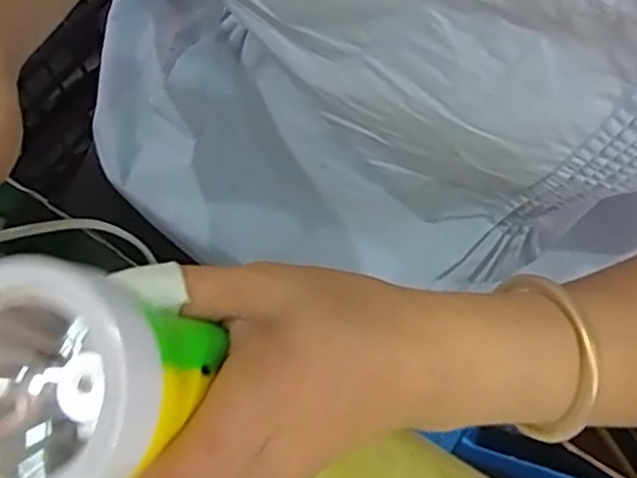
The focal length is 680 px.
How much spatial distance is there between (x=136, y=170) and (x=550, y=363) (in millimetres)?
277

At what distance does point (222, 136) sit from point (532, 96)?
0.718 ft

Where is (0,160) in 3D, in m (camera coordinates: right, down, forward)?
(-0.107, -0.026, 0.222)

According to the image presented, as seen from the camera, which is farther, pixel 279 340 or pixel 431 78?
pixel 431 78

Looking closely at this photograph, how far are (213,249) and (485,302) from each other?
0.672ft

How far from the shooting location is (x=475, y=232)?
36.4 centimetres

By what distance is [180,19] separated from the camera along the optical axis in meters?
0.43

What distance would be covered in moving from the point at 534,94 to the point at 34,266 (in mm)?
172

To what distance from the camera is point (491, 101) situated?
0.24 metres

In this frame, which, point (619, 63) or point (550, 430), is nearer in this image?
point (619, 63)

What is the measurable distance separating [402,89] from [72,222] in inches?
6.20

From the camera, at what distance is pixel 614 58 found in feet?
0.69

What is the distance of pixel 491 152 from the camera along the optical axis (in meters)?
0.27

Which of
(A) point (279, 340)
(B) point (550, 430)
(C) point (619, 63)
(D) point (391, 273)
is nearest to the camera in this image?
(A) point (279, 340)

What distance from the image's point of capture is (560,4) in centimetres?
19.9

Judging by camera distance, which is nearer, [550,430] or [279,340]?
[279,340]

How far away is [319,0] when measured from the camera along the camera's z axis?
242 mm

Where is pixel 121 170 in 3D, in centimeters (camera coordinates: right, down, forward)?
(-12.4, -4.3, 41.8)

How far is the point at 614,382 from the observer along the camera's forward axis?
0.803 ft

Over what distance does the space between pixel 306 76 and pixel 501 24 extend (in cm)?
9.5

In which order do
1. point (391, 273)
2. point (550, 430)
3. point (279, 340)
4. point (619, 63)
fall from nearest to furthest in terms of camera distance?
point (279, 340), point (619, 63), point (550, 430), point (391, 273)

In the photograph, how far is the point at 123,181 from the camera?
1.367 feet

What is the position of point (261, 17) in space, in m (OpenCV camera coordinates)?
(-0.024, -0.091, 0.279)
